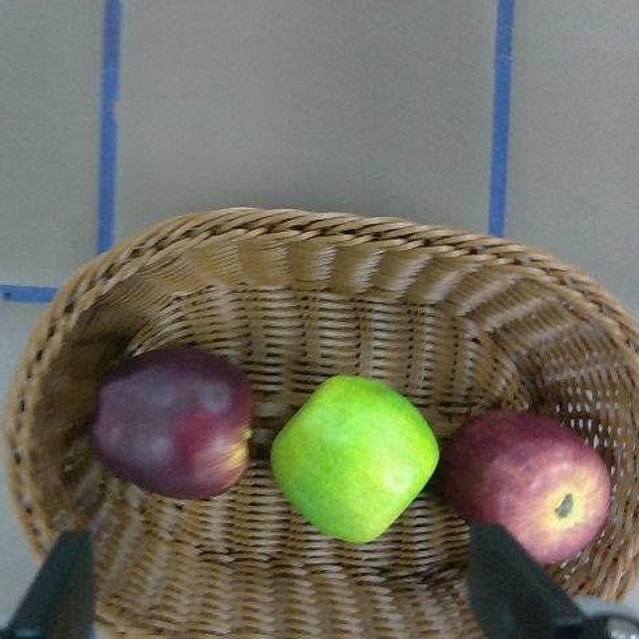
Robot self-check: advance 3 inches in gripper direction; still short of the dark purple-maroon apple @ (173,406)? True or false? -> True
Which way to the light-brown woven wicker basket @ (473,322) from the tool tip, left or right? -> Right
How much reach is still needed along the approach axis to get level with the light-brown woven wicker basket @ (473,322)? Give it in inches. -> Approx. 8.3 inches
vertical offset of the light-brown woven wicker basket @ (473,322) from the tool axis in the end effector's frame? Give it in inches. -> 1.3 inches up
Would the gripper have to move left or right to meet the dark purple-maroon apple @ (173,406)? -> Left
